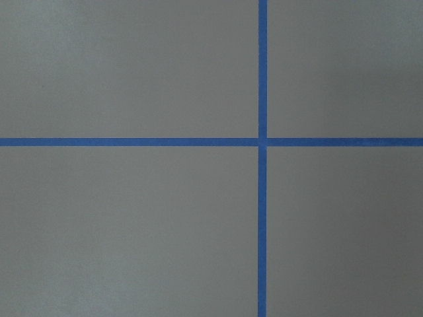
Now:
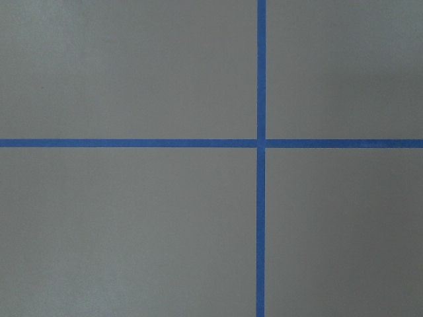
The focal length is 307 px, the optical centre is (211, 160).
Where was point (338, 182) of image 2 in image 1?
[339, 181]
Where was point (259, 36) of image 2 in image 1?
[260, 34]
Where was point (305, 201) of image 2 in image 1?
[307, 199]
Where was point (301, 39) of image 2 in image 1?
[303, 37]
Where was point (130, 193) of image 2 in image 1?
[131, 192]
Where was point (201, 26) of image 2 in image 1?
[202, 24]
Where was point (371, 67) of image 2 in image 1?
[373, 65]
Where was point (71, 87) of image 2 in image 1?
[72, 86]
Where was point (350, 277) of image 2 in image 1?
[352, 275]
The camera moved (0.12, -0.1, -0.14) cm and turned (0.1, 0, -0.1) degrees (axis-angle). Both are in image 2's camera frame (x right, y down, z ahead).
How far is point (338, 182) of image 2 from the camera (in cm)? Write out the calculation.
Same point in image 1: (339, 181)
Lens distortion: small
Without the rotation = (339, 181) rotated by (-0.1, 0, 0.1) degrees = (339, 182)
Shift in x = 339 − 338 = 1 px, too small to triangulate
Estimated depth ≈ 35.7 cm
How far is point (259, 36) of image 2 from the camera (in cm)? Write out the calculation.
Same point in image 1: (260, 34)
Lens distortion: small
Without the rotation = (260, 34) rotated by (-0.1, 0, 0.1) degrees = (260, 35)
Shift in x = 260 − 259 = 1 px, too small to triangulate
Estimated depth ≈ 35.9 cm
